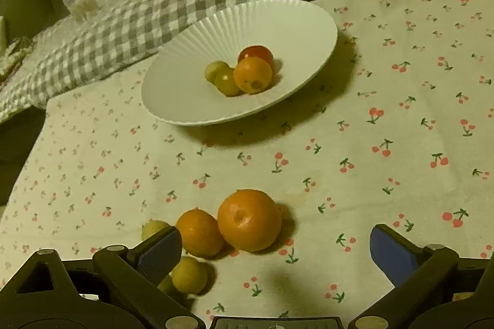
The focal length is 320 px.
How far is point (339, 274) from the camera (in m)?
0.185
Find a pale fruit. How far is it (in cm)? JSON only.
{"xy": [189, 275], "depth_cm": 19.9}
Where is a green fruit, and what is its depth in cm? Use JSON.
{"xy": [225, 82], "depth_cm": 30.9}
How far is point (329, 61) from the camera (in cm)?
32.0
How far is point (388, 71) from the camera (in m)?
0.280
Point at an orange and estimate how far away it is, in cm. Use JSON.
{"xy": [249, 219], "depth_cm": 19.7}
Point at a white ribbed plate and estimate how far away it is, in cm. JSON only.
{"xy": [297, 31], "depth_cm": 33.3}
